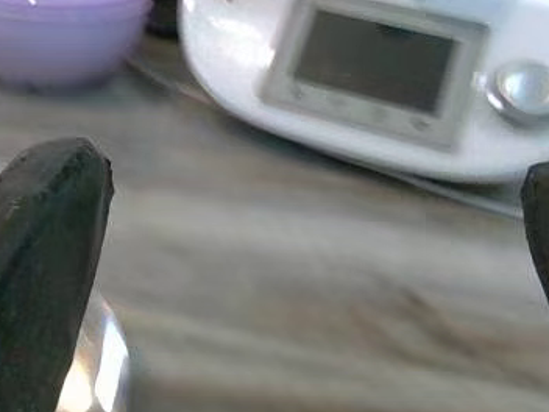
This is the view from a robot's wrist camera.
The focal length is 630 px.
At what distance from the camera does pixel (414, 362) appear?
Answer:
Approximately 25.7cm
quick q: pixel (119, 289) farther from cam than pixel (315, 208)? (Y/N)
Answer:
N
what depth is pixel (22, 13) at
Answer:
Approximately 36.3cm
please estimate depth for pixel (86, 203)
Answer:
Approximately 8.8cm
between pixel (395, 22) and pixel (350, 306) which is further from camera
Answer:
Pixel (395, 22)
Q: distance between pixel (395, 22) and pixel (119, 289)?
Answer:
Approximately 23.2cm
